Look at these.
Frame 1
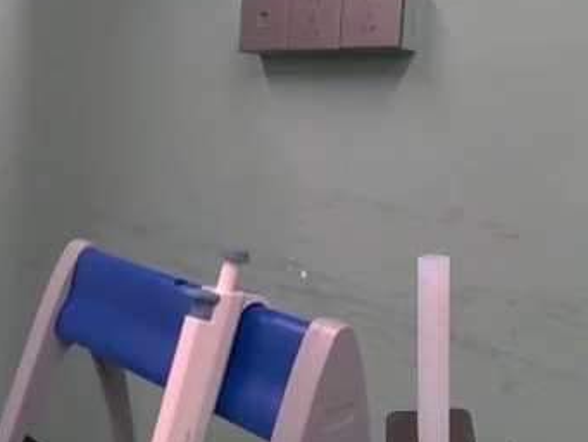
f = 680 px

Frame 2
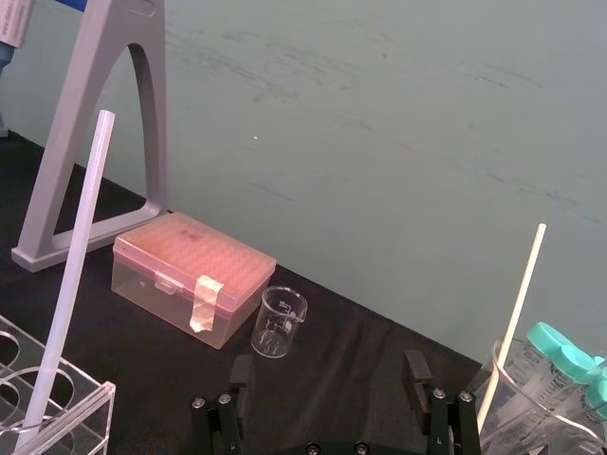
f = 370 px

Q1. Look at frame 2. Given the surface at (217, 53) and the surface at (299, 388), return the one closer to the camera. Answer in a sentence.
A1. That would be the surface at (299, 388).

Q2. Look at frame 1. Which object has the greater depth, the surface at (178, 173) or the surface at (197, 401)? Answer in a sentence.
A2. I think the surface at (178, 173).

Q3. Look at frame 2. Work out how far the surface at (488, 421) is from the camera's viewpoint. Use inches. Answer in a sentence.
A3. I'd say 10.3 inches.

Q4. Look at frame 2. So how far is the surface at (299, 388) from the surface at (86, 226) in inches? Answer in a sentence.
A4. I get 7.9 inches.

